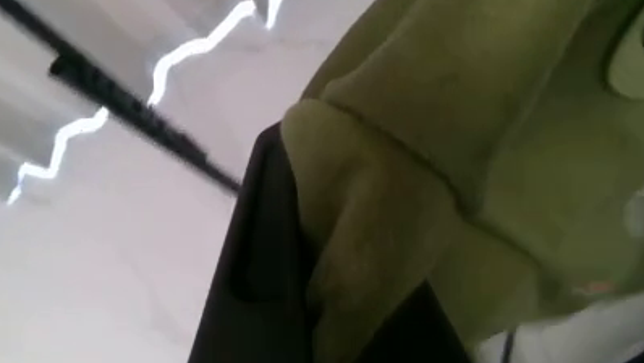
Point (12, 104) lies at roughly 1.3 m from the camera.
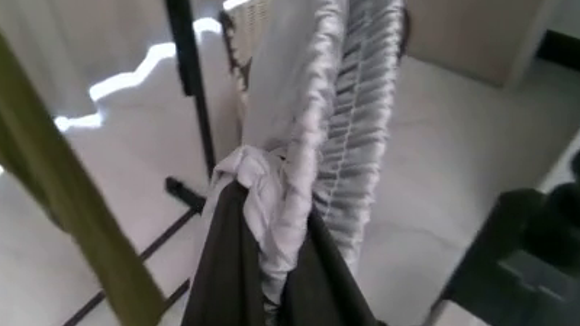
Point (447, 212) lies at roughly 1.3 m from the camera.
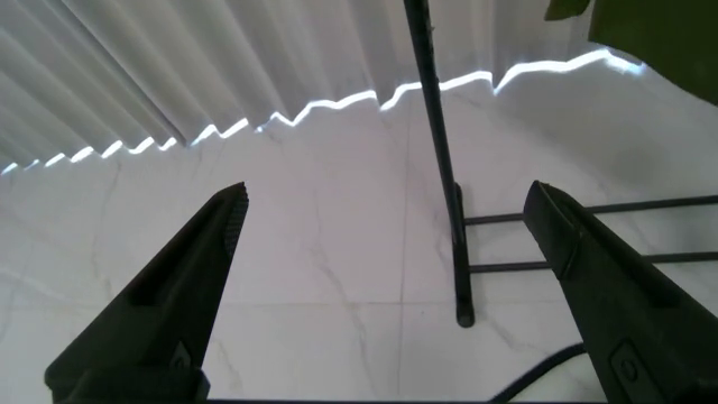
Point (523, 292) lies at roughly 0.8 m from the camera.
